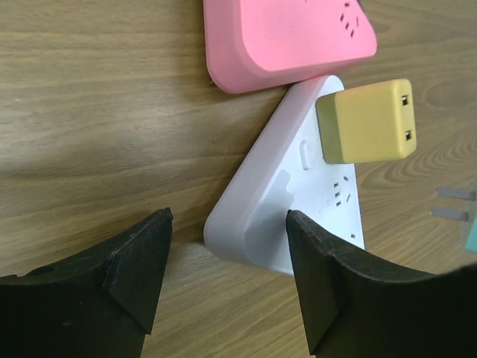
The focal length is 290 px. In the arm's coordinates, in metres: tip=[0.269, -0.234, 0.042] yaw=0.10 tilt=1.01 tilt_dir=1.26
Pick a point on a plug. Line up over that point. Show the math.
Plug: at (367, 122)
Going straight down, the gripper lands at: (229, 214)
Gap right in the image: about 0.063 m
Gap up in the image: about 0.048 m
Image right, in the arm's axes = (cos(yaw), sin(yaw)) = (cos(0.10), sin(0.10)) = (0.995, 0.100)
Image up, in the arm's axes = (-sin(yaw), cos(yaw)) = (-0.100, 0.995)
Move = gap right * image right + gap up * image up = 0.063 * (0.995, 0.100) + 0.048 * (-0.100, 0.995) = (0.058, 0.054) m
Goal = tip + move = (0.269, -0.234) + (0.058, 0.054) = (0.327, -0.180) m
Distance to move = sqrt(0.058^2 + 0.054^2) = 0.079 m
Already lined up (within 0.02 m)? 0.079 >= 0.02, so no
